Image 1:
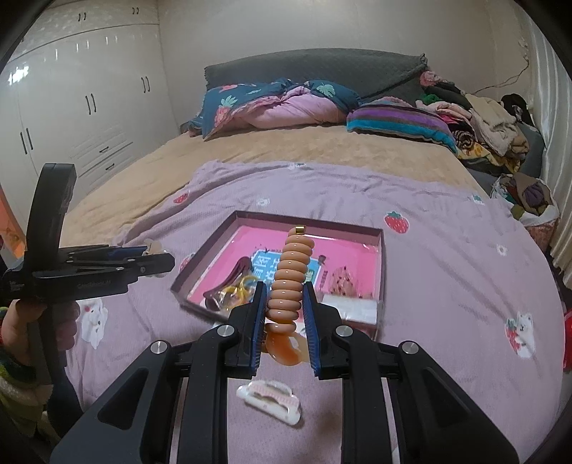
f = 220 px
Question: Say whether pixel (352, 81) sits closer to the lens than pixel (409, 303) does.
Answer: no

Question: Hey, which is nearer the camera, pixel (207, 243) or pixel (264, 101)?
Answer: pixel (207, 243)

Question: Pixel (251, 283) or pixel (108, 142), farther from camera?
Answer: pixel (108, 142)

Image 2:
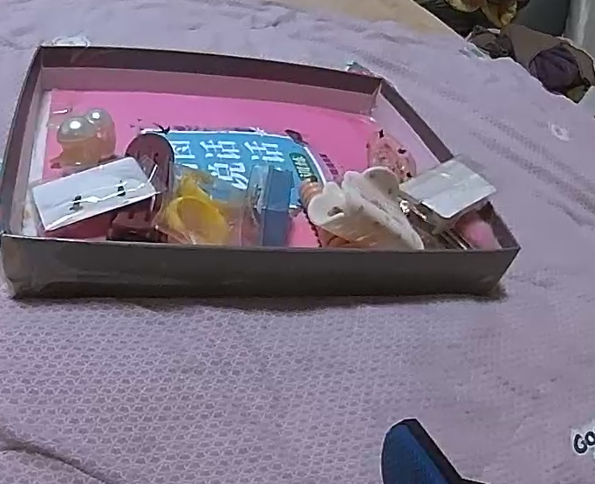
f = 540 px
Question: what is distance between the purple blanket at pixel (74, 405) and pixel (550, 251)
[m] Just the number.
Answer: 0.374

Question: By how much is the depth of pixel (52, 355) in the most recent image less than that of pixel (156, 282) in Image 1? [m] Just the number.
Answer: 0.152

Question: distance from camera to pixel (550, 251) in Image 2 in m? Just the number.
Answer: 0.410

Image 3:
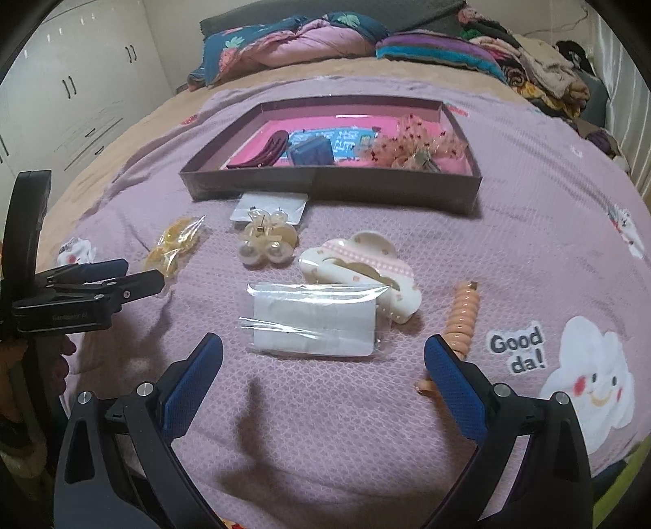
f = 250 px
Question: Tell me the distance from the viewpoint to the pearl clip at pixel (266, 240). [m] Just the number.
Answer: 0.176

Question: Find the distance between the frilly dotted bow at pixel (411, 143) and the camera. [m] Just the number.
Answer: 0.219

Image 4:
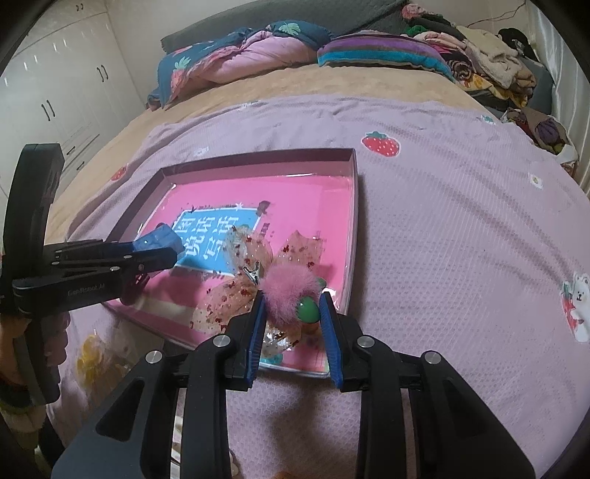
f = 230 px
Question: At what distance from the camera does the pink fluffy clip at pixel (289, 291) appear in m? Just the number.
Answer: 0.122

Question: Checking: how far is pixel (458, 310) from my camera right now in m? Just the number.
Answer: 0.137

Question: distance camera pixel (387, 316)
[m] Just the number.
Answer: 0.152

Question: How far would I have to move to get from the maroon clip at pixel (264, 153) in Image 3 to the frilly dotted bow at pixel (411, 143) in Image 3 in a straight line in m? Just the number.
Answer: 0.171

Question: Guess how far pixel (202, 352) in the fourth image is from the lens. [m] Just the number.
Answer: 0.067

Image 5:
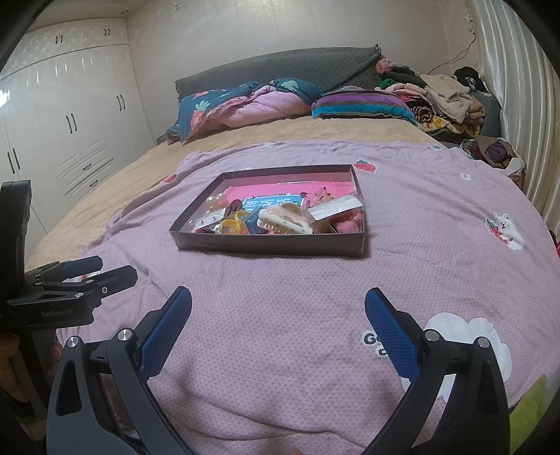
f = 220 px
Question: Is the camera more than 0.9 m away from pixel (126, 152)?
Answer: yes

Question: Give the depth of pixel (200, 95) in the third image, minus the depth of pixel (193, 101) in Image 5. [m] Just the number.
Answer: -0.316

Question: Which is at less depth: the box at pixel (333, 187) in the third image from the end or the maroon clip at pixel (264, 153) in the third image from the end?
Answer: box

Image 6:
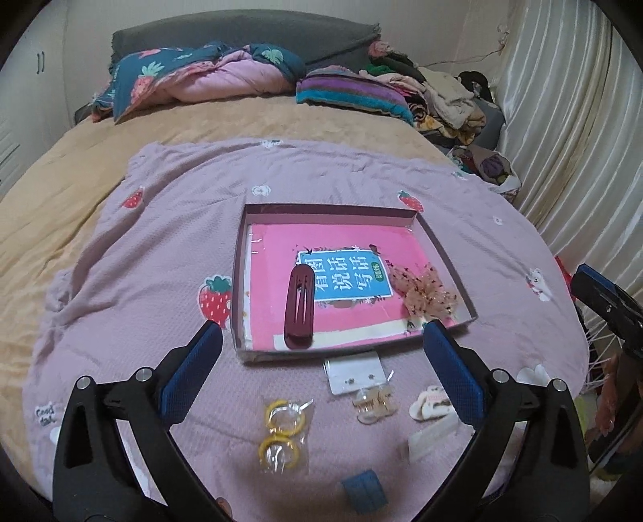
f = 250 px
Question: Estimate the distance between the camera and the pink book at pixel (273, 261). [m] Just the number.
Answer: 0.336

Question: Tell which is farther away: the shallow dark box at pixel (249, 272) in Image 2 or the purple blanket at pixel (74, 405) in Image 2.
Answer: shallow dark box

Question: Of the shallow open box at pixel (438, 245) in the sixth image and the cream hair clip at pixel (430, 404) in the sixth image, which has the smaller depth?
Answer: cream hair clip

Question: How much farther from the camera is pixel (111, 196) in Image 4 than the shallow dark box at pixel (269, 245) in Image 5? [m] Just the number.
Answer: 0.055

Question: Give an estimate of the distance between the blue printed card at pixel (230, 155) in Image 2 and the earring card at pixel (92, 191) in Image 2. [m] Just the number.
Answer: 0.113

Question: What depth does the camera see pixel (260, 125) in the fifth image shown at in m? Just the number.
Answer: 1.199

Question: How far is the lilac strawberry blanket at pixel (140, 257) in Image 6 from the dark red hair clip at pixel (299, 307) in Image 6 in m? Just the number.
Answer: 0.236

